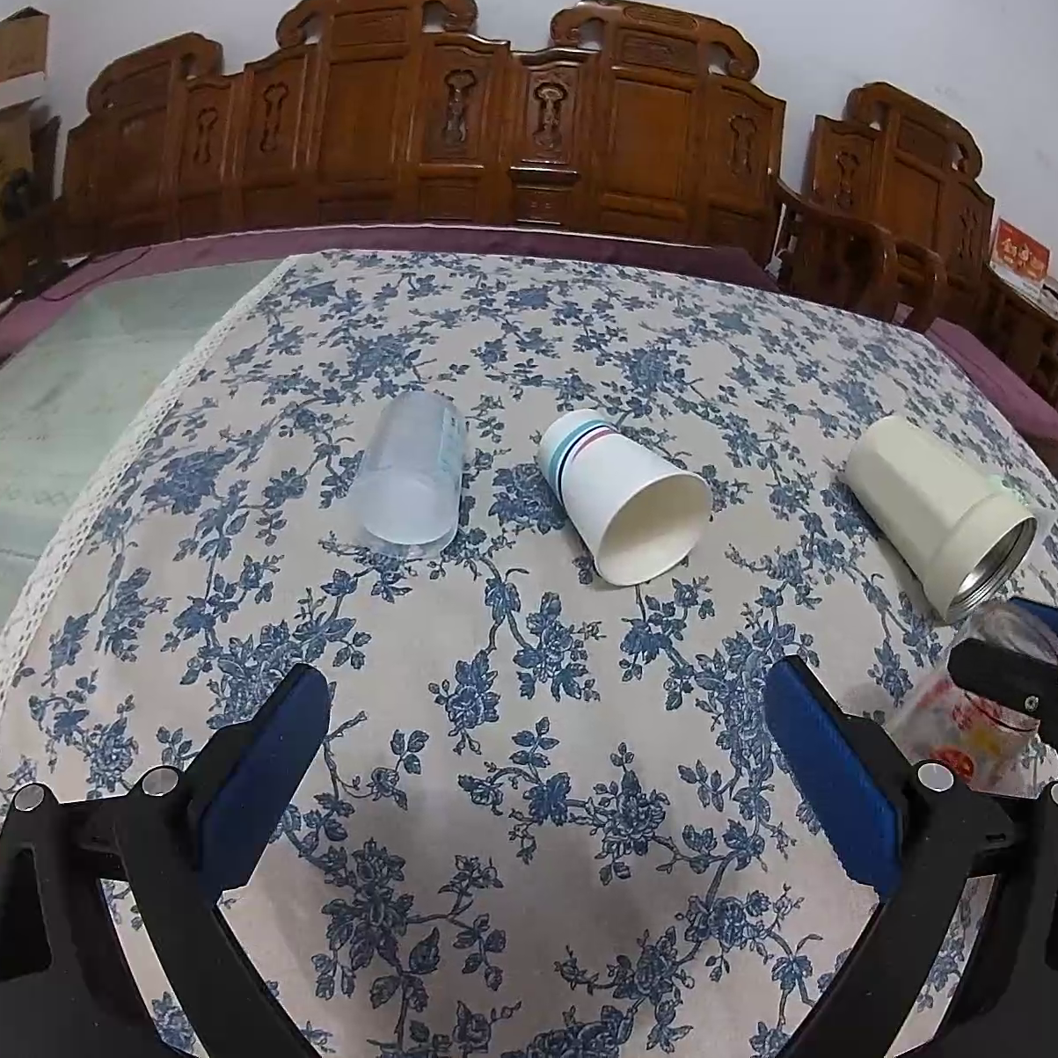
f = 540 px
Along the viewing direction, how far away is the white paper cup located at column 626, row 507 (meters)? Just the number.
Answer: 0.248
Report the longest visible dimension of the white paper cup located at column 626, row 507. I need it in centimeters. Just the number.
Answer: 10.0
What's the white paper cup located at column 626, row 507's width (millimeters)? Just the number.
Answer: 59
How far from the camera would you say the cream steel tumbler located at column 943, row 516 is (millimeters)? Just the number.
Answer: 265
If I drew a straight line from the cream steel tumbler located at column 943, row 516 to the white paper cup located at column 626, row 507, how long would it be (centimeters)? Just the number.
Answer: 20.4
